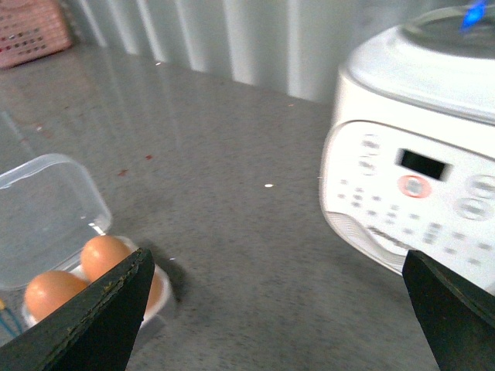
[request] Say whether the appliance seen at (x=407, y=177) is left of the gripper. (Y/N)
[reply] N
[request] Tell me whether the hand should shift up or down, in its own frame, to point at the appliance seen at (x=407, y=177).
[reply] down
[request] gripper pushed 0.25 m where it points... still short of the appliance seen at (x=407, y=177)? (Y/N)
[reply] N
